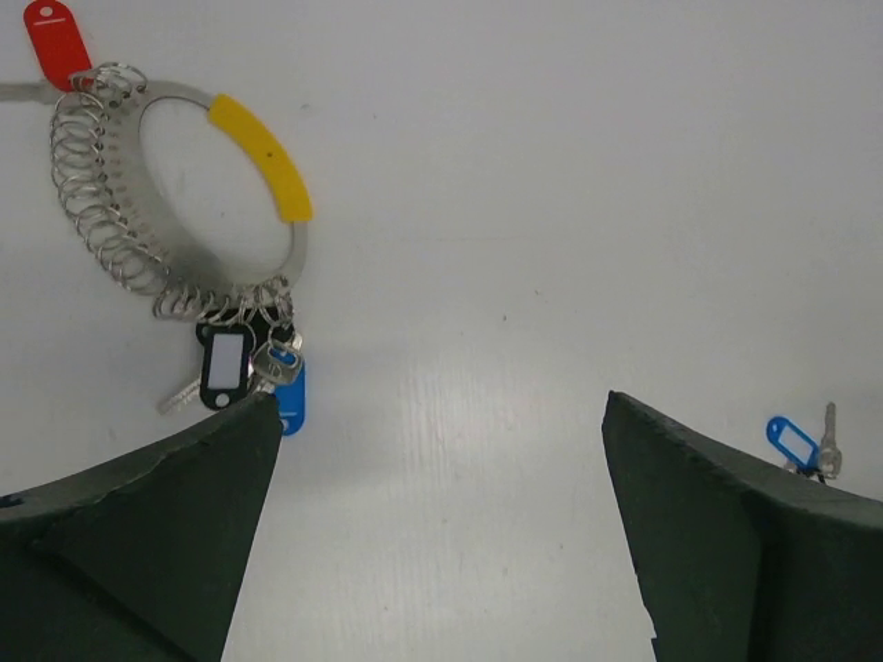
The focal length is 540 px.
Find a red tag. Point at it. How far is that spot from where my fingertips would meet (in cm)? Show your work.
Where the fingertips would meet: pixel (442, 402), depth ≈ 14.9 cm
Red tag: pixel (53, 31), depth ≈ 26.9 cm
Ahead = object depth − fingertip depth = 26.9 − 14.9 = 12.0 cm
Right of the fingertips ≈ -19.5 cm
Down from the fingertips ≈ -17.1 cm
Total distance = √(ahead² + right² + down²) = √(12.0² + (-19.5)² + (-17.1)²) = 28.6 cm
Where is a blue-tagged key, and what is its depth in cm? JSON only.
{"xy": [795, 444], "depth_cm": 38.3}
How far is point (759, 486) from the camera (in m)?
0.083
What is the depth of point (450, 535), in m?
0.311
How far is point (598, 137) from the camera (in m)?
0.356
